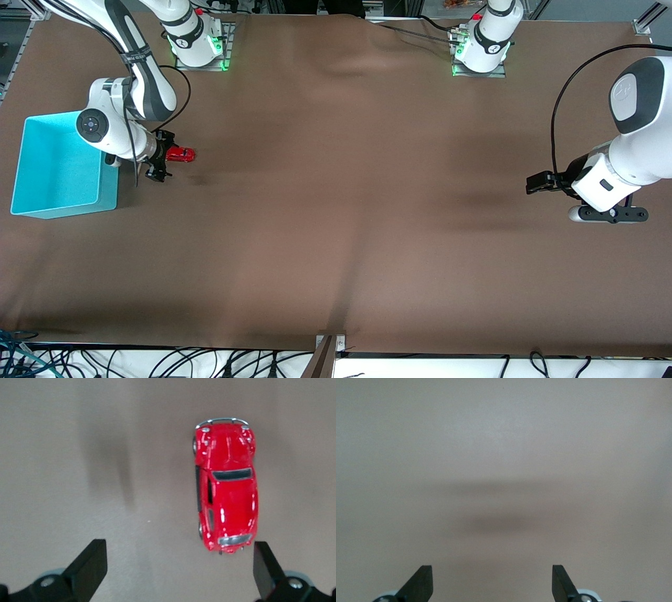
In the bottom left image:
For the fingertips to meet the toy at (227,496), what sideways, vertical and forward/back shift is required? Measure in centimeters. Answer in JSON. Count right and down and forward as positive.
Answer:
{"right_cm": 2.9, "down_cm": -3.4, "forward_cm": -0.3}
